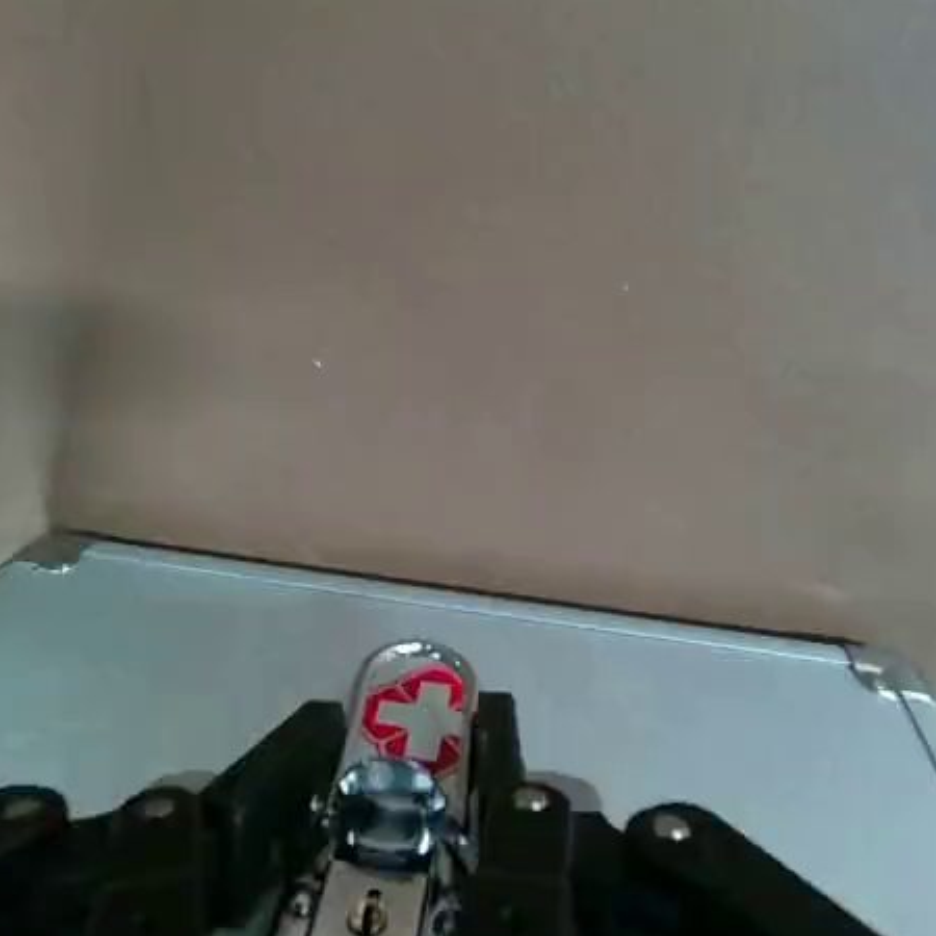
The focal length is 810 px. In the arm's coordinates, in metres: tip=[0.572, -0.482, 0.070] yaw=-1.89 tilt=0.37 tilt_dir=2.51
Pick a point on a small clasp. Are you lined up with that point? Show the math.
Small clasp: at (410, 722)
Spot straight below the gripper: (408, 723)
Offset right in the picture ≈ 0.000 m
Offset up in the picture ≈ -0.005 m
Picture right, in the arm's axes = (cos(yaw), sin(yaw)) = (cos(-1.89), sin(-1.89)) = (-0.314, -0.949)
Picture up, in the arm's axes = (-sin(yaw), cos(yaw)) = (0.949, -0.314)
Move = offset right * picture right + offset up * picture up = 0.000 * (-0.314, -0.949) + (-0.005) * (0.949, -0.314) = (-0.005, 0.002) m
Goal = tip + move = (0.572, -0.482) + (-0.005, 0.002) = (0.567, -0.480) m
Distance to move = sqrt((-0.005)^2 + 0.002^2) = 0.005 m
Lined up (within 0.02 m)? 0.005 < 0.02, so yes
